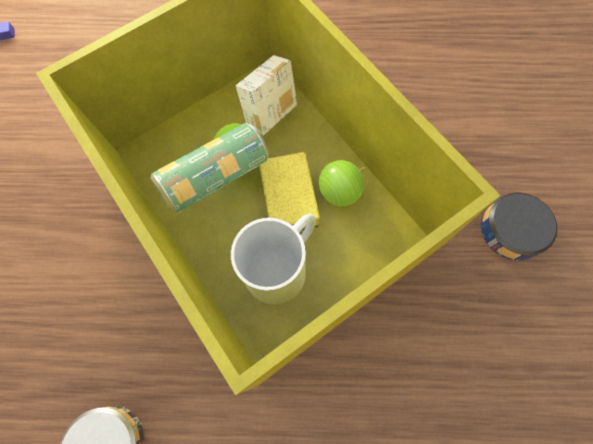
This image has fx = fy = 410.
**Question:** Find which of the can seen at (210, 167) and the mug seen at (272, 257) lies farther from the camera. Tell me briefly.
**Answer:** The mug is more distant.

**Question:** Based on this photo, what's the distance between the block seen at (2, 30) and the sponge seen at (289, 189)? Tell me briefly.
**Answer:** 55.5 cm or so.

**Question:** Distance of the sponge seen at (289, 189) from the lens? Tell me briefly.
**Answer:** 54.1 cm or so.

**Question:** whether pixel (558, 363) is farther from the viewer than the block seen at (2, 30)
Reply YES or NO.
**Answer:** NO

**Question:** Distance from camera: which is greater, pixel (138, 184) or pixel (435, 219)? Tell me briefly.
**Answer:** Pixel (138, 184) is more distant.

